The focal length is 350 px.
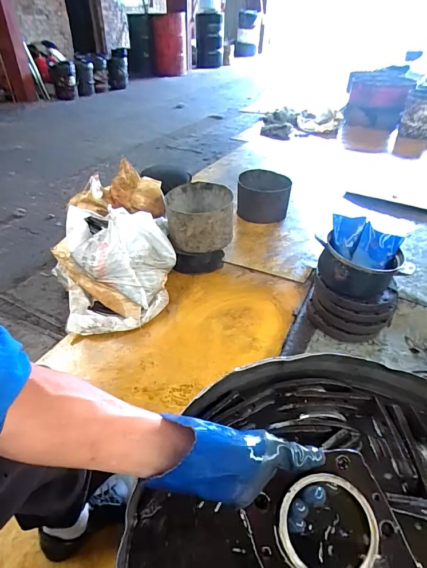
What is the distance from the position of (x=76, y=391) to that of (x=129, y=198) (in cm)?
115.5

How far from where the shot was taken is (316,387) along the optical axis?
602 millimetres

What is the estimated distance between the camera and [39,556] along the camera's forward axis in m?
0.69

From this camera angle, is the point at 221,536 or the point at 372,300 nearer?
the point at 221,536

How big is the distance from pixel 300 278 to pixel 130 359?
0.78m

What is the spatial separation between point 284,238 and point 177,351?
35.59 inches

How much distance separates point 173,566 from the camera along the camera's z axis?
1.333 ft

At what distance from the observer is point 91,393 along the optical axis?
372 millimetres

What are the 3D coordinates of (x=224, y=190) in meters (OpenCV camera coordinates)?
(0.045, -0.396, 1.507)

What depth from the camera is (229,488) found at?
1.222 feet

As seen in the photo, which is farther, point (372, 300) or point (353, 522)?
point (372, 300)

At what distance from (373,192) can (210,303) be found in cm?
132.6

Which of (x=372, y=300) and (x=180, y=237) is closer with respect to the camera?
(x=372, y=300)

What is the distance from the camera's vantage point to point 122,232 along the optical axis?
130.4cm

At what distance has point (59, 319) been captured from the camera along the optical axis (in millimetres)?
1243

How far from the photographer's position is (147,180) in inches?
56.94

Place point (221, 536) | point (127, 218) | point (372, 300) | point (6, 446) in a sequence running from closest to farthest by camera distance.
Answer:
point (6, 446) → point (221, 536) → point (372, 300) → point (127, 218)

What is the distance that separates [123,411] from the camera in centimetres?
37.6

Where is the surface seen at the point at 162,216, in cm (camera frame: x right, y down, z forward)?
(-21.9, -28.4, 148.7)

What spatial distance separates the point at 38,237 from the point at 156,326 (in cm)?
84.4

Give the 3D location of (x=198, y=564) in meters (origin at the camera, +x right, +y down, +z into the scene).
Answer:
(-0.018, 0.346, 0.411)

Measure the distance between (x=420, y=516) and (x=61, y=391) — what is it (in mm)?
492

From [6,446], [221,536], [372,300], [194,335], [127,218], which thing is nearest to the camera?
[6,446]
